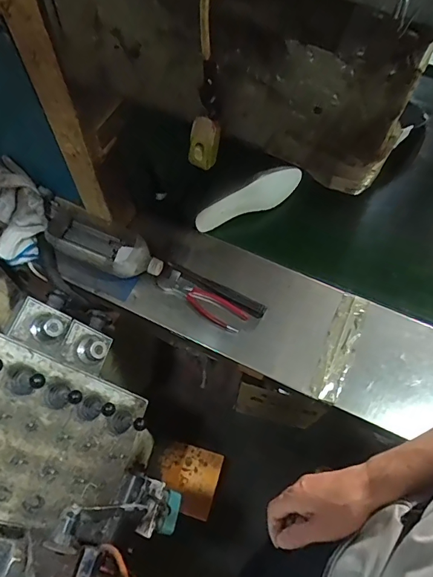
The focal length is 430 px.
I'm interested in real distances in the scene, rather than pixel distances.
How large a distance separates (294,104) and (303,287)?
451 mm

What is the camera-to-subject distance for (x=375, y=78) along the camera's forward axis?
0.384m

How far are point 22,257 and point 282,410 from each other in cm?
88.2

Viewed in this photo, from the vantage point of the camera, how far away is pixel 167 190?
92.6 centimetres

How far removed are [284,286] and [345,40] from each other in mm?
510

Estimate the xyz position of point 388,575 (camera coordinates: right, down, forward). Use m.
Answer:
(0.147, 0.245, 0.363)

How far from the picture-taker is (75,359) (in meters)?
0.716

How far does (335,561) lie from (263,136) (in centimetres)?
46.1

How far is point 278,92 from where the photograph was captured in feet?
1.431

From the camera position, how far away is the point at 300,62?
15.60 inches

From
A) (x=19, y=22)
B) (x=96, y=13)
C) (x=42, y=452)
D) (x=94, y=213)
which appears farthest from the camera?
(x=94, y=213)

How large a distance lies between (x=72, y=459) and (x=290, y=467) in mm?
1041

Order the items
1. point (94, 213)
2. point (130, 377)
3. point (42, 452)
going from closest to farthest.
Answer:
point (42, 452), point (94, 213), point (130, 377)

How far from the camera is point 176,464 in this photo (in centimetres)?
128.4

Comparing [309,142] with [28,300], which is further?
[28,300]

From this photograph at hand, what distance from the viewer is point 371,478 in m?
0.444

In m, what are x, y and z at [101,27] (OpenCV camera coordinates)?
(-0.126, -0.286, 0.465)

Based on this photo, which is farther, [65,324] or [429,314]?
[429,314]

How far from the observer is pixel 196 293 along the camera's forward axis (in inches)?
32.28

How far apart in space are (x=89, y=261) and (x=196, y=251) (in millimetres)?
213

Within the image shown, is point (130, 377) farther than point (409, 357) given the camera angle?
Yes

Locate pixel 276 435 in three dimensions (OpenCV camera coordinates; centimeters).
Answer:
(21.5, 52.6, 151.8)

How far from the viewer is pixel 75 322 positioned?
0.729m
